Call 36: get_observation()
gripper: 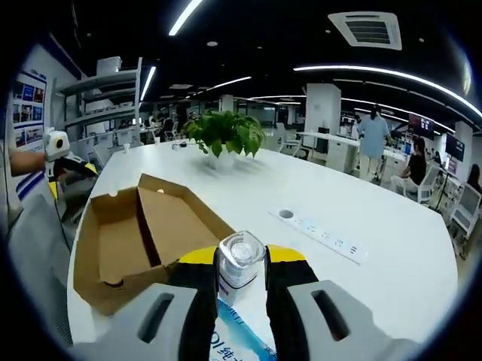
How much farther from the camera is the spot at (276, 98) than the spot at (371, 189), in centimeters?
495 cm
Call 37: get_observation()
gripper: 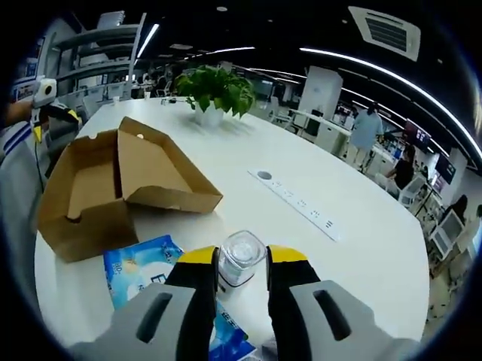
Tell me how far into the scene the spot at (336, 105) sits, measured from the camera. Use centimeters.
456 cm
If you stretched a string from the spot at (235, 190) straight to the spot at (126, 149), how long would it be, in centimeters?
25 cm
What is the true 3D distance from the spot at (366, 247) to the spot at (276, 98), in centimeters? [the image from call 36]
625 cm
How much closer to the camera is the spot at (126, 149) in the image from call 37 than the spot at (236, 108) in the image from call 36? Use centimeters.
556 cm
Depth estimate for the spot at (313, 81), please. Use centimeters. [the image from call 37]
441 cm
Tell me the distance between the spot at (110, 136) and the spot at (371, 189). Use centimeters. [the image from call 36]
284 cm
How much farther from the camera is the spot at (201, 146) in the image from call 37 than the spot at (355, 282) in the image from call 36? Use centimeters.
31 cm
